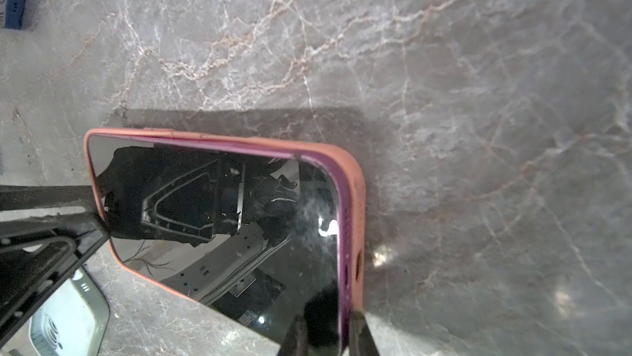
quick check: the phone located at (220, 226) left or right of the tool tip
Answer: Left
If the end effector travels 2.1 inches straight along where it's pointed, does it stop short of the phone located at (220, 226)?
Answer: No
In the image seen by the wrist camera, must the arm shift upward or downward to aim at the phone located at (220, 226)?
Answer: Up
